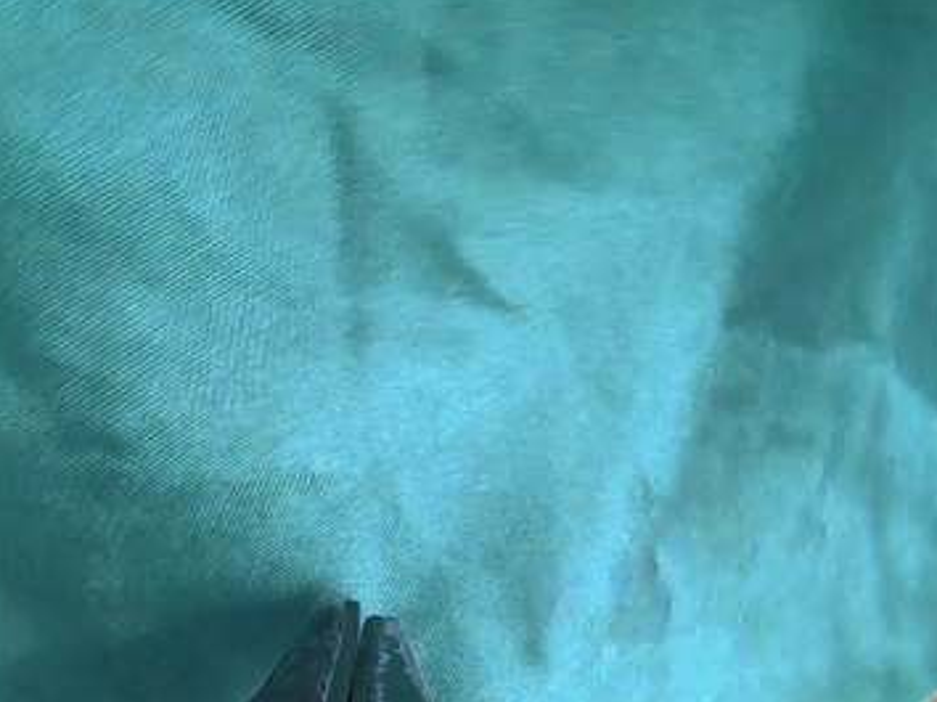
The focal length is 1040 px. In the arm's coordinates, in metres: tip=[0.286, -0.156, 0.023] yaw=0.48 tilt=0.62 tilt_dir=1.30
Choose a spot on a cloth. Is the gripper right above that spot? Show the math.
Cloth: pixel (573, 242)
Going straight down, the gripper lands at: (332, 598)
Gap right in the image ≈ 0.041 m
Gap up in the image ≈ 0.050 m
Image right, in the arm's axes = (cos(yaw), sin(yaw)) = (cos(0.48), sin(0.48)) = (0.887, 0.462)
Image up, in the arm's axes = (-sin(yaw), cos(yaw)) = (-0.462, 0.887)
Move = gap right × image right + gap up × image up = 0.041 × (0.887, 0.462) + 0.050 × (-0.462, 0.887) = (0.013, 0.063) m
New position = tip + move = (0.286, -0.156) + (0.013, 0.063) = (0.299, -0.093) m
Distance to move = √(0.013² + 0.063²) = 0.064 m
Lined up (within 0.02 m)? 0.064 ≥ 0.02, so no
